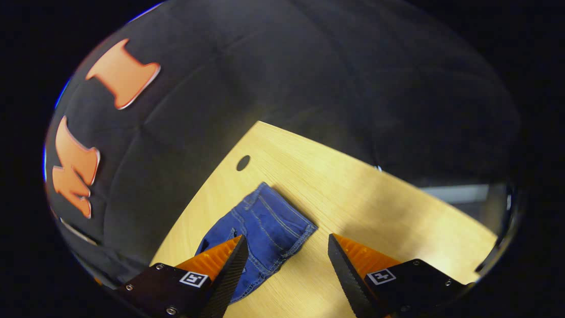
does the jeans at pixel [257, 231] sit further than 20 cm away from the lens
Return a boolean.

True

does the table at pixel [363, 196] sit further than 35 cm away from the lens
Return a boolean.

False

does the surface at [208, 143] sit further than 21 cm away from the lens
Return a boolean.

True

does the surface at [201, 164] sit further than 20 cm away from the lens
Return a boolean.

True

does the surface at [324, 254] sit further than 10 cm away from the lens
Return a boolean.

True

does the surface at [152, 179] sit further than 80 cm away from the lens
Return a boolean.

False

